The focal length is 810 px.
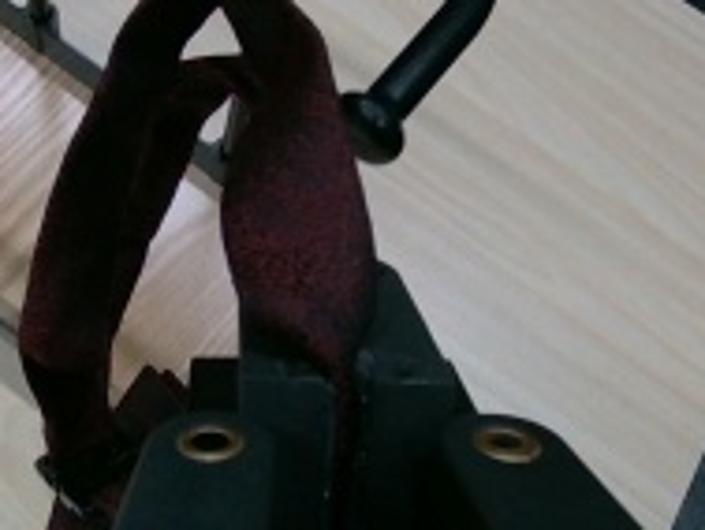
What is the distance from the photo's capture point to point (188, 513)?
62mm

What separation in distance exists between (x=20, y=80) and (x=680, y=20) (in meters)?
0.319

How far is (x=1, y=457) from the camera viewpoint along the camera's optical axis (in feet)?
0.892

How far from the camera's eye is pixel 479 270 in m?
0.348

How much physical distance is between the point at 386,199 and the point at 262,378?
0.889ft

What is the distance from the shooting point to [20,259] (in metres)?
0.288

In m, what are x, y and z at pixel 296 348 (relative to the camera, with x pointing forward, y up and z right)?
(0.085, -0.009, -0.006)

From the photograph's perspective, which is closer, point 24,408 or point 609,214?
point 24,408

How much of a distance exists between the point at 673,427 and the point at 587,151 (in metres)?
0.125

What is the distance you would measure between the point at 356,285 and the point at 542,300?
0.899 ft

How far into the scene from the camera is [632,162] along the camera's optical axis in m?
0.388

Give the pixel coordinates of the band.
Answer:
(274, 173)

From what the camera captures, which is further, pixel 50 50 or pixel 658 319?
pixel 658 319

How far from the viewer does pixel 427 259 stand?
34.3 cm

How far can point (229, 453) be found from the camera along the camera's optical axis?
7.1cm

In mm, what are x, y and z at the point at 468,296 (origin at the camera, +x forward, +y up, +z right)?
(343, -13, 46)

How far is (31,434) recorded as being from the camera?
277mm

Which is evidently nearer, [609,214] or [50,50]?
[50,50]
